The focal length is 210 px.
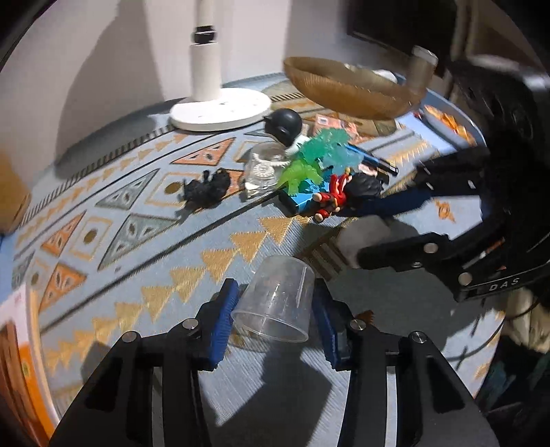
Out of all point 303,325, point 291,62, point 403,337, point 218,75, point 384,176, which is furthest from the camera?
point 291,62

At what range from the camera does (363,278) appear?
14.3 centimetres

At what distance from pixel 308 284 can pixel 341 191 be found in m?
0.095

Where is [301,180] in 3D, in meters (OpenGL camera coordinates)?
(0.024, 0.040, -0.168)

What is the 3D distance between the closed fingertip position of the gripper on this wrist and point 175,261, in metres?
0.072

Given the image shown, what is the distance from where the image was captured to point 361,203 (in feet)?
0.546

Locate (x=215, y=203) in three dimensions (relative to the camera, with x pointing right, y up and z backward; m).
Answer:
(-0.049, 0.022, -0.176)

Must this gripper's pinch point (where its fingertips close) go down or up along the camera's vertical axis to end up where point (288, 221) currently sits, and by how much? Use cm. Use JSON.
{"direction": "up", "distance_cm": 4.1}

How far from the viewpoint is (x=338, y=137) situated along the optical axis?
0.569 feet

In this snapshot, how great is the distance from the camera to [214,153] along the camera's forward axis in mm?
220

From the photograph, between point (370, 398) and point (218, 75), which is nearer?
point (370, 398)

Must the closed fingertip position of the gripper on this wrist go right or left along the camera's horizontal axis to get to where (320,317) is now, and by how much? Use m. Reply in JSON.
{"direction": "right", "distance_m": 0.022}

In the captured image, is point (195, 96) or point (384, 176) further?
point (195, 96)

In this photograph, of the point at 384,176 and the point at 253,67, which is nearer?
the point at 384,176

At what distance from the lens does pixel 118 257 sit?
0.454 ft

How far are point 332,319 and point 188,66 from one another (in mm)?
420

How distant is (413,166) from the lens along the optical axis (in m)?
0.244

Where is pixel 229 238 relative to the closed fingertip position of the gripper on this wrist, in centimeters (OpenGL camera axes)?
(-3.3, 2.8, -2.6)

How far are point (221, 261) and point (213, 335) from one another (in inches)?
3.03

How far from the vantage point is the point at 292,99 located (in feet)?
1.105

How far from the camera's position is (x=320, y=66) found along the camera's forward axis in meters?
0.367

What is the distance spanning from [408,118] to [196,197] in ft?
1.681

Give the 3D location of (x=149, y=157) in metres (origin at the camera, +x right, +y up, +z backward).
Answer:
(-0.151, 0.087, -0.215)

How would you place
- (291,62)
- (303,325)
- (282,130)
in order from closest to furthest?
(303,325)
(282,130)
(291,62)

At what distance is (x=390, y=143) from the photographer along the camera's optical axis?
27.4 cm

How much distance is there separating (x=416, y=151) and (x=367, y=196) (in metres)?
0.221

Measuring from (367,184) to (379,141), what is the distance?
0.538ft
